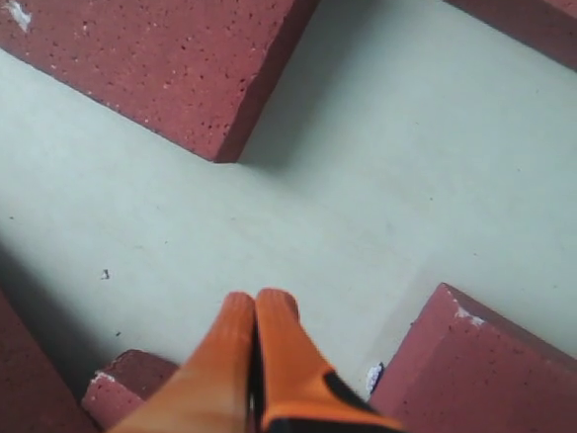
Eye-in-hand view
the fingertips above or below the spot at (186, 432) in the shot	above
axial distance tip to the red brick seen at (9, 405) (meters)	0.074
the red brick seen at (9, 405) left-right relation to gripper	left
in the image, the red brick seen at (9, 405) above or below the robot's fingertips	below
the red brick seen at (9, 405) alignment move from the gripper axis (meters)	left 0.111; down 0.093
